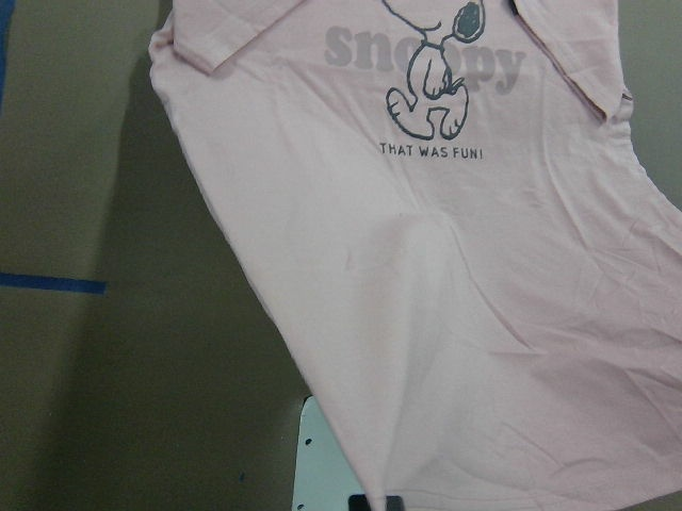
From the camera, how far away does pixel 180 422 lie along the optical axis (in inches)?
16.49

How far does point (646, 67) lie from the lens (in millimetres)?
553

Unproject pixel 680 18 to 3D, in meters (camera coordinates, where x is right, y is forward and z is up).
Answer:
(0.389, 0.564, 0.276)

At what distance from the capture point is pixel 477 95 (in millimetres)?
465

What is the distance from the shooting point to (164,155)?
40.5 cm

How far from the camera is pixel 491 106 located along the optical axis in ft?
1.546

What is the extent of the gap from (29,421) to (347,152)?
0.328 m

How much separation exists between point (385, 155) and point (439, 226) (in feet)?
0.253

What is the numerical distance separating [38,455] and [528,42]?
0.571 meters

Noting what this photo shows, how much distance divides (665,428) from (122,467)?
480mm

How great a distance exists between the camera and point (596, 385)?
1.478 ft

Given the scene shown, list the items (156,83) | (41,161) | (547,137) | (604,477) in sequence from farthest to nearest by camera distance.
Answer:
(547,137) > (604,477) > (41,161) > (156,83)

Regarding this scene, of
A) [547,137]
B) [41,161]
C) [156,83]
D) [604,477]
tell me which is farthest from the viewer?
[547,137]

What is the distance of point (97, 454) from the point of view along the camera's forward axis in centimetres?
40.1

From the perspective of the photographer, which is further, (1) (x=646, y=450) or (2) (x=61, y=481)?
(1) (x=646, y=450)

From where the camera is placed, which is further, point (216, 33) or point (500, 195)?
point (500, 195)

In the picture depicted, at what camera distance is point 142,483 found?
1.354 ft

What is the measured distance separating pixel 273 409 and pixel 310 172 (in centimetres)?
21.4

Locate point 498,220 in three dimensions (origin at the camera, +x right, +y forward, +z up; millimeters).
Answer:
(147, 466, 35)

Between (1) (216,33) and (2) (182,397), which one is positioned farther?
(2) (182,397)

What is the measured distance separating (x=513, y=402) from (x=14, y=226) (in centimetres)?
42.2

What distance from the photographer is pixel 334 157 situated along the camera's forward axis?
1.287ft

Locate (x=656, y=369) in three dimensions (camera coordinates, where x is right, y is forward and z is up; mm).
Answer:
(296, 463, -105)
